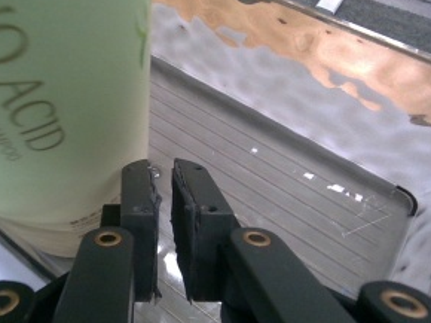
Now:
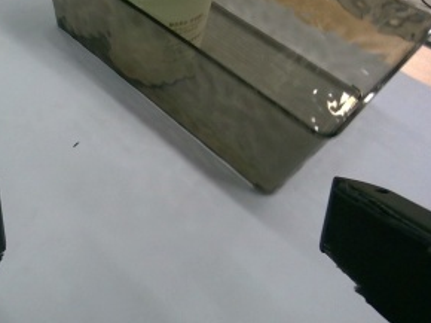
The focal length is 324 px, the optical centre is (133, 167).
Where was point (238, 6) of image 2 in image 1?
[198, 68]
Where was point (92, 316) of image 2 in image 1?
out of view
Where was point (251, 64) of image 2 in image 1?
[235, 172]
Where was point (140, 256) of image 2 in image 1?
out of view
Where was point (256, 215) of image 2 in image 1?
out of view
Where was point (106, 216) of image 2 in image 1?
out of view
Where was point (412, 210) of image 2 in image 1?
on the gripper
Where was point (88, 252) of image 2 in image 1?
out of view
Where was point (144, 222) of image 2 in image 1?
out of view
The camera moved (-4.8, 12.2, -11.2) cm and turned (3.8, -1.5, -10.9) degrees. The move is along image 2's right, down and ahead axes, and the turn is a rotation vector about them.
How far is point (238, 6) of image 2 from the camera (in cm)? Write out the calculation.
Same point in image 1: (198, 68)
Lens distortion: small
Without the rotation = (198, 68) rotated by (-3.8, 1.5, 10.9) degrees = (221, 105)
Disparity in y = 105 - 6 = 99 px
Pixels from centre = 105 - 167 = -62 px
Depth = (focal length * move down - pixels from centre * move ahead) / disparity = (324 * 12.2 - (-62) * (-11.2)) / 99 = (3952.8 - 694.4) / 99 = 3258.4 / 99 = 32.9 cm
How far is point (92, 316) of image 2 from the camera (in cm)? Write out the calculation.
Same point in image 1: out of view, so can't triangulate
Depth by eye: about 19.2 cm
